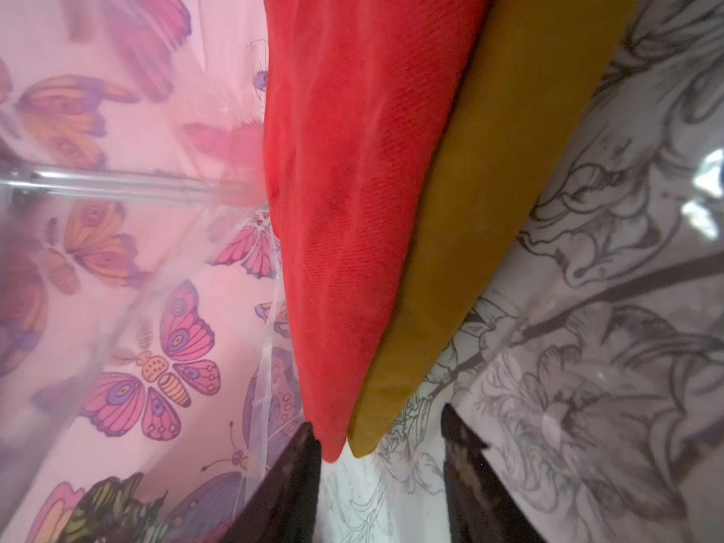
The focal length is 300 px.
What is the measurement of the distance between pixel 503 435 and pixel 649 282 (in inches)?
2.80

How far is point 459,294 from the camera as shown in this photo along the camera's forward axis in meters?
0.108

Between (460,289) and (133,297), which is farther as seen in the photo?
(133,297)

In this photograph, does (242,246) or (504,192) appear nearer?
(504,192)

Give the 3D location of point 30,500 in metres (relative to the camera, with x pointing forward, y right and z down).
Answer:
(0.379, -0.382, 0.247)

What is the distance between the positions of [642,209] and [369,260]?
0.075m

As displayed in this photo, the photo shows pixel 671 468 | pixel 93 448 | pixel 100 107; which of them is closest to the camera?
pixel 671 468

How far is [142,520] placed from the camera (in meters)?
0.324

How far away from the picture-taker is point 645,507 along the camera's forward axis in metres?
0.072

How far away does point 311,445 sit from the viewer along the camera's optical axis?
8.8cm

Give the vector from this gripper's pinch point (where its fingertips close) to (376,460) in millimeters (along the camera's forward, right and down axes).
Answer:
(123, 5, 76)

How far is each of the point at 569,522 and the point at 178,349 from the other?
507 millimetres

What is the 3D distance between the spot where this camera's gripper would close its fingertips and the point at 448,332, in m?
0.047

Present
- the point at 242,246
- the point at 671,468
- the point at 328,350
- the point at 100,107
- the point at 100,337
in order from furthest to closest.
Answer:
the point at 242,246, the point at 100,337, the point at 100,107, the point at 328,350, the point at 671,468

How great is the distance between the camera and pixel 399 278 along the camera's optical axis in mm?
108

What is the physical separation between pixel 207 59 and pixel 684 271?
1.370 ft

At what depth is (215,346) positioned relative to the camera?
0.489 m

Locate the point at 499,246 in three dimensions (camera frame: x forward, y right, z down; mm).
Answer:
(95, 44, -7)

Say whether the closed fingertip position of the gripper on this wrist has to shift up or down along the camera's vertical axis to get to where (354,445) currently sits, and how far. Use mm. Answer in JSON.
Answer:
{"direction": "down", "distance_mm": 47}

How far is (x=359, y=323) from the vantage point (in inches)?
4.65

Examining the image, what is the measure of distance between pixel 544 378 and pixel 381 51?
0.103 meters

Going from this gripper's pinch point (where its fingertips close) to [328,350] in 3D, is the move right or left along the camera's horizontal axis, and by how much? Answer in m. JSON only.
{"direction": "left", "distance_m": 0.020}

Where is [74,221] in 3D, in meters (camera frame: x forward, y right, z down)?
(0.468, -0.418, -0.068)

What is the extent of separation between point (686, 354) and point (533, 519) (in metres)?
0.072

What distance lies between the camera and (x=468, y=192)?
0.276ft

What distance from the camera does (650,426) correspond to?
0.071 metres

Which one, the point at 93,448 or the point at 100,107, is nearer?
the point at 100,107
